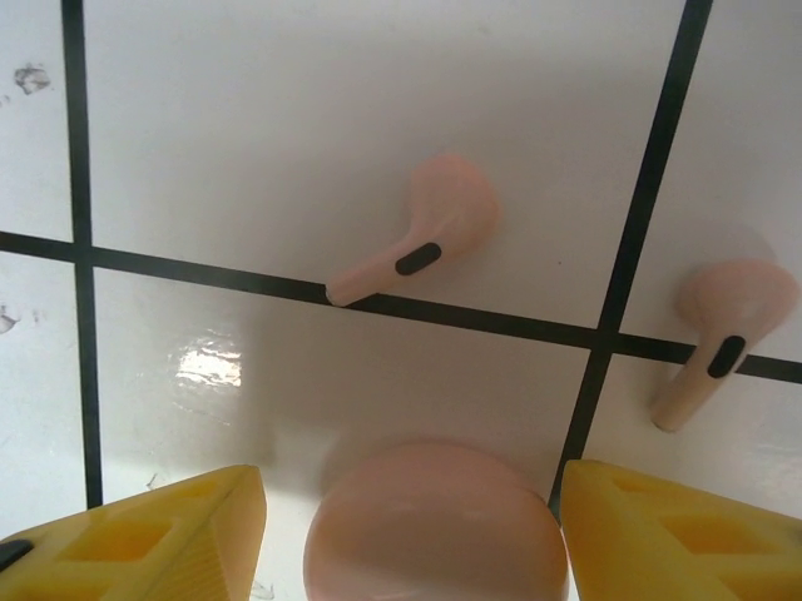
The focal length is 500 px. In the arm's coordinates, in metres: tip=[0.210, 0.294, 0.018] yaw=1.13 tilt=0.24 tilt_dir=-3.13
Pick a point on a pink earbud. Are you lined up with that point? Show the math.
Pink earbud: pixel (733, 301)
Where the gripper would land: (411, 488)
Offset right in the picture ~ 0.052 m
Offset up in the picture ~ 0.037 m
Picture right, in the arm's axes = (cos(yaw), sin(yaw)) = (cos(1.13), sin(1.13)) = (0.427, 0.904)
Picture up, in the arm's axes = (-sin(yaw), cos(yaw)) = (-0.904, 0.427)
Move = offset right * picture right + offset up * picture up = 0.052 * (0.427, 0.904) + 0.037 * (-0.904, 0.427) = (-0.011, 0.063) m
Target = tip + move = (0.210, 0.294) + (-0.011, 0.063) = (0.199, 0.357) m
Distance to move = sqrt((-0.011)**2 + 0.063**2) = 0.064 m
Lined up (within 0.02 m)? 0.064 >= 0.02, so no
